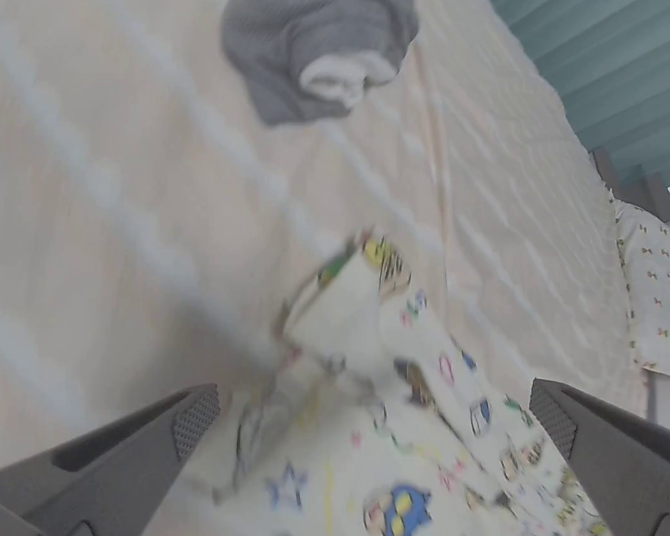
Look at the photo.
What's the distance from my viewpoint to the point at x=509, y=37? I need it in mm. 778 millimeters
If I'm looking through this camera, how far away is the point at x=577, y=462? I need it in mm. 65 millimeters
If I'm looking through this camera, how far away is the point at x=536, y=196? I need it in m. 0.456 meters
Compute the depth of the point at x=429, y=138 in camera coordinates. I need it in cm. 30.1 centimeters
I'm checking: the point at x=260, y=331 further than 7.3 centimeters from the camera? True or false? True
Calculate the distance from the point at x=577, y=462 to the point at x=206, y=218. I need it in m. 0.183 meters
